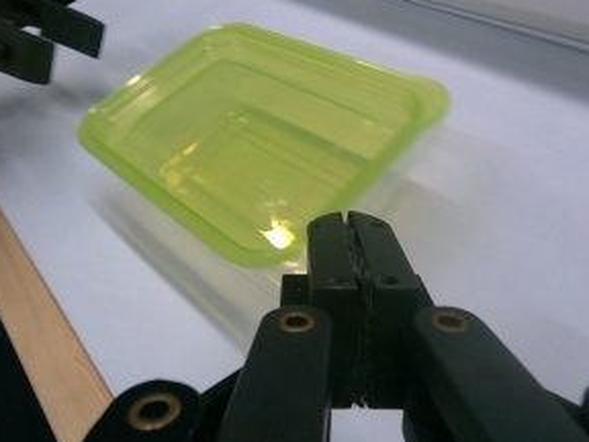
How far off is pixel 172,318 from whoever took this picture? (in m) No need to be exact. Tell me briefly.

From the viewpoint of this photo, pixel 172,318 is 0.21 m away.

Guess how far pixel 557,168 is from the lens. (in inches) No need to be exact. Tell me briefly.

Pixel 557,168 has a depth from the camera of 8 in.

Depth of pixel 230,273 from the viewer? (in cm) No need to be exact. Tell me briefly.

The depth of pixel 230,273 is 21 cm.

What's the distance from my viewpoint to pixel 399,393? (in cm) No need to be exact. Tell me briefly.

From the lens, pixel 399,393 is about 8 cm away.

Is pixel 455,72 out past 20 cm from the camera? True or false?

True.

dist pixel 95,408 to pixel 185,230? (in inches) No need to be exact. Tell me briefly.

The distance separating pixel 95,408 and pixel 185,230 is roughly 4 in.

